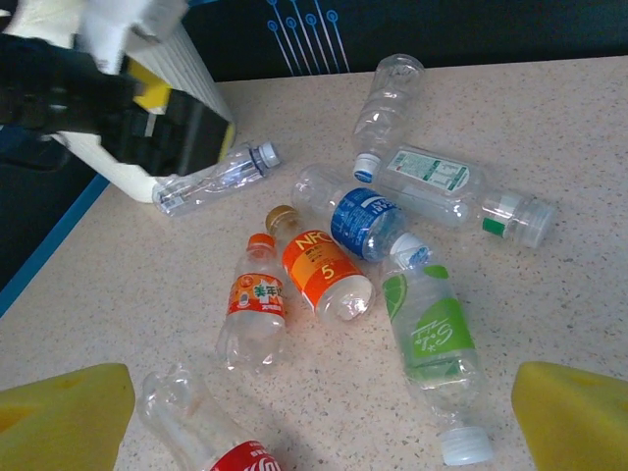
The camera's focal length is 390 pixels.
Pixel [495, 228] is how far from the camera? Tell me briefly. Answer: Maybe 339 mm.
Can you tell if the orange-labelled bottle located at [319, 270] is more than 220 mm away from the camera? True or false? Answer: true
Is it pixel [130, 424] or the green-labelled bottle located at [432, 339] that's closer to the camera? Answer in a sentence. Answer: The green-labelled bottle located at [432, 339] is in front.
Tell me how far it is between the orange-labelled bottle located at [319, 270] and the green-labelled bottle located at [432, 339]. Tell me briefly. Answer: 113 mm
How far away does pixel [362, 78] sit from the point where this was shot? Tell me briefly. Answer: Depth: 592 mm.
distance from camera to pixel [17, 220]? Tell me briefly. Answer: 648 mm, roughly.
